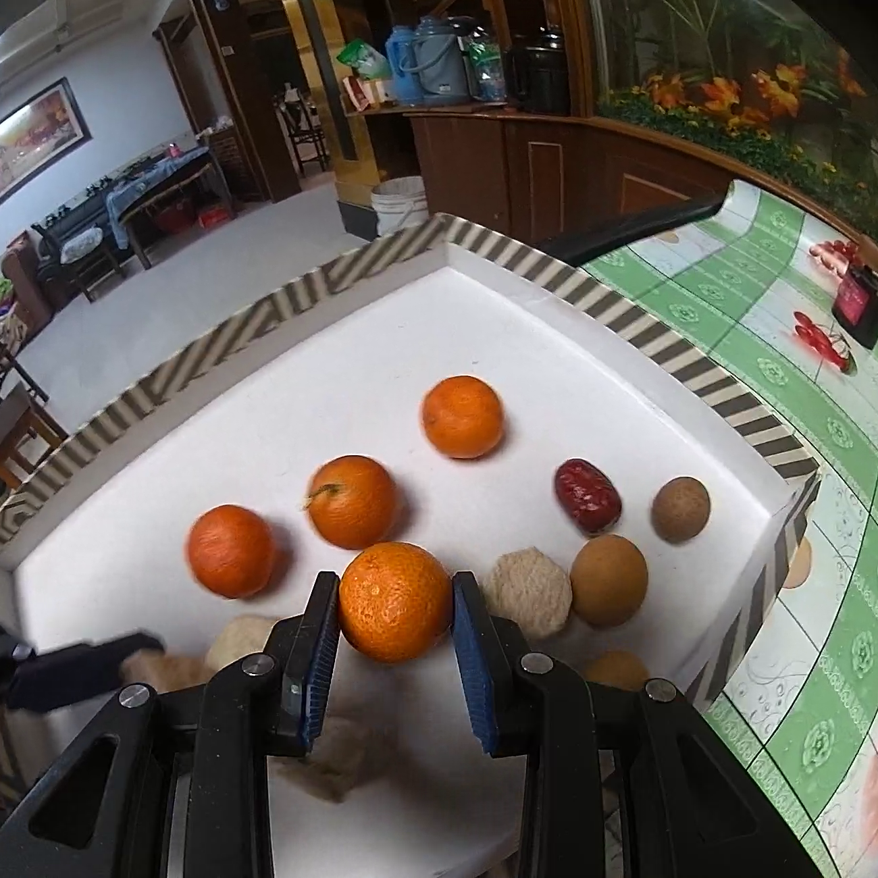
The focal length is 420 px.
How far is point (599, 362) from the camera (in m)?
0.17
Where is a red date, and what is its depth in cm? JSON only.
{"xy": [588, 495], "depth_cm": 12.6}
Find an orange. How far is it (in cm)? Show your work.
Location: (393, 589)
Edge pixels: (395, 542), (395, 662)
Span in the image = 662 - 542 = 120 px
True span ~ 3.2 cm
Distance = focal length * true span / span in the image = 420 * 3.2 / 120 = 11.2 cm
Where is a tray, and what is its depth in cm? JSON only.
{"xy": [322, 370], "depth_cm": 19.4}
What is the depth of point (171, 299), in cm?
215.1
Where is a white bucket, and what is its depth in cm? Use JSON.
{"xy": [397, 199], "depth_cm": 143.2}
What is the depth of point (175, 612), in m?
0.14
